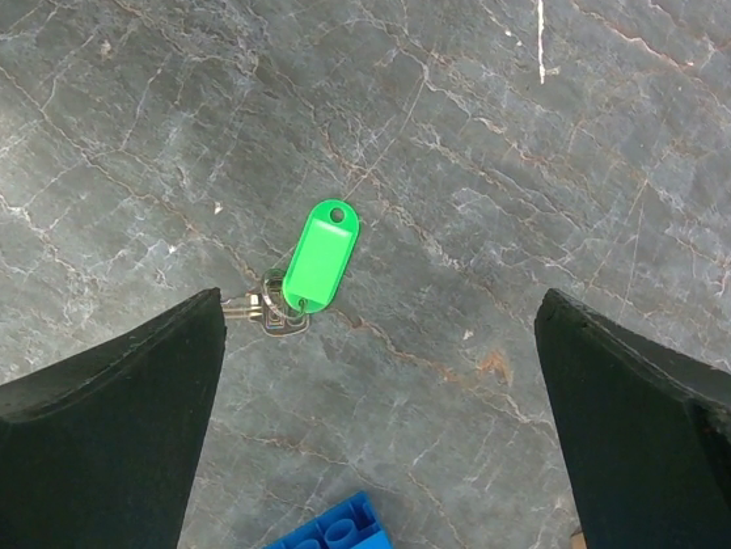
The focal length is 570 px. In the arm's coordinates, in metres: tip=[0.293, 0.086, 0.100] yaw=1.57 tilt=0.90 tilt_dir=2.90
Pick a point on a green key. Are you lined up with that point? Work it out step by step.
Green key: at (317, 261)
Going straight down, the gripper lands at: (320, 272)
Offset right in the image ~ -0.001 m
Offset up in the image ~ 0.005 m
Image right, in the arm's axes = (cos(yaw), sin(yaw)) = (cos(1.57), sin(1.57)) = (0.001, 1.000)
Image up, in the arm's axes = (-sin(yaw), cos(yaw)) = (-1.000, 0.001)
Move = offset right * image right + offset up * image up = -0.001 * (0.001, 1.000) + 0.005 * (-1.000, 0.001) = (-0.005, -0.001) m
New position = tip + move = (0.293, 0.086) + (-0.005, -0.001) = (0.288, 0.085) m
Distance to move = sqrt((-0.005)**2 + (-0.001)**2) = 0.005 m
Lined up (within 0.02 m)? 0.005 < 0.02, so yes
